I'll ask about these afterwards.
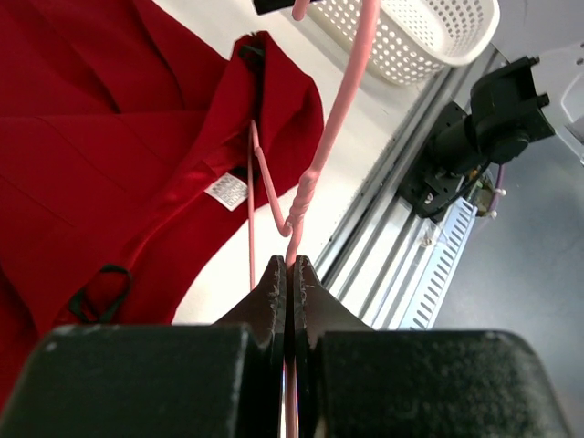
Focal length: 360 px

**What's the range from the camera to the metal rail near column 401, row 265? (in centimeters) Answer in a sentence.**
I'd estimate 41.3 centimetres.

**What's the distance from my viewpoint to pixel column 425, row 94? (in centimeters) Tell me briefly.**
Approximately 52.3 centimetres.

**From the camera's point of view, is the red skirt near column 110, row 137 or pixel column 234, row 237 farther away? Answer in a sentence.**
Pixel column 234, row 237 is further away.

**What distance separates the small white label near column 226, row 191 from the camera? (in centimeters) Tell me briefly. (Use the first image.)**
Looks like 31.6 centimetres.

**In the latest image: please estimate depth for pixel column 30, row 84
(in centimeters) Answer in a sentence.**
I'd estimate 29.7 centimetres.

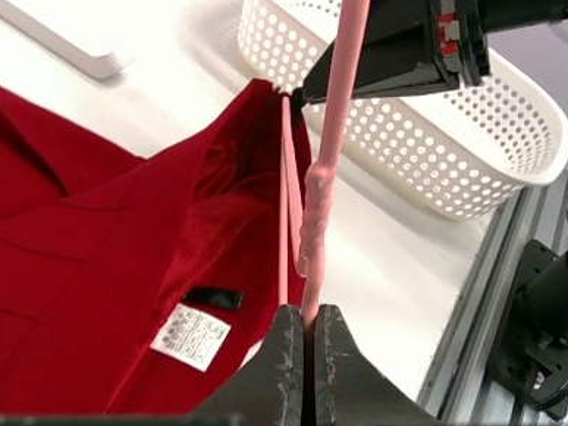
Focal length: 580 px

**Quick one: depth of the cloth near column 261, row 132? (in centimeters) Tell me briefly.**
Close to 37.6 centimetres.

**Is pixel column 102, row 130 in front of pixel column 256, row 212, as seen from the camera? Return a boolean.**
False

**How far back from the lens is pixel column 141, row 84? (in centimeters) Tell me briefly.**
About 49.1 centimetres.

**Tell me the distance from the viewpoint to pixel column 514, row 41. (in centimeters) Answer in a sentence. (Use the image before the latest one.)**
It's roughly 60.9 centimetres from the lens.

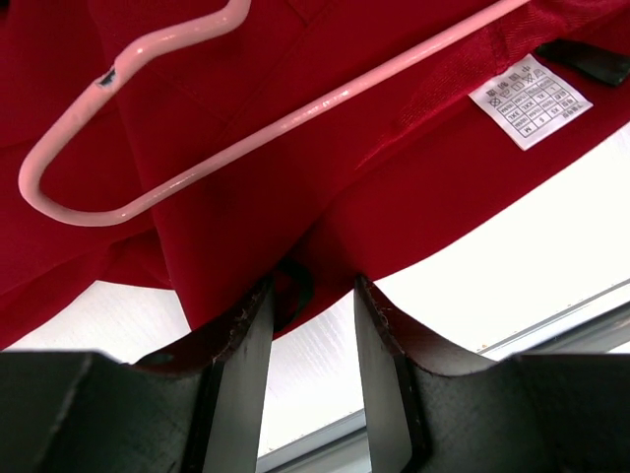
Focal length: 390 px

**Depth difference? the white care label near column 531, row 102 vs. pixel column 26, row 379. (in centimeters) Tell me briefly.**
Roughly 10.9 centimetres farther from the camera.

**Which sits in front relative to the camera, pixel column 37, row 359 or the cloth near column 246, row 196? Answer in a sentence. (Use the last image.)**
Pixel column 37, row 359 is nearer.

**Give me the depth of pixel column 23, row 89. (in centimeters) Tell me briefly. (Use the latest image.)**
15.9 centimetres, roughly.

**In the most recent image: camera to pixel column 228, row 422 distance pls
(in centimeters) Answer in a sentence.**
Pixel column 228, row 422 sits about 7.2 centimetres away.

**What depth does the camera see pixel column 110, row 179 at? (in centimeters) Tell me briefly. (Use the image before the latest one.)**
Close to 38.2 centimetres.

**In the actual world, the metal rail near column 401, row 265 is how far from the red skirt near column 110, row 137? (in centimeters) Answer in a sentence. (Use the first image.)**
My estimate is 32.4 centimetres.

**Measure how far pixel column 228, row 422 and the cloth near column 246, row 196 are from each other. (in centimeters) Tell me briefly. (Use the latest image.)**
Somewhere around 8.4 centimetres.

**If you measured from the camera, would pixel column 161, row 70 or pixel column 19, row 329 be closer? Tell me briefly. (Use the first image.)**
Should be pixel column 19, row 329.

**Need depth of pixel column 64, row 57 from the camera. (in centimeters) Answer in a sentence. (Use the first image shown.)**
Its depth is about 31.4 centimetres.

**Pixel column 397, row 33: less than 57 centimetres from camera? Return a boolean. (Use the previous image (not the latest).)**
True

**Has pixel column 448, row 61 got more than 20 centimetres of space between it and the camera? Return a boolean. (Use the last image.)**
False

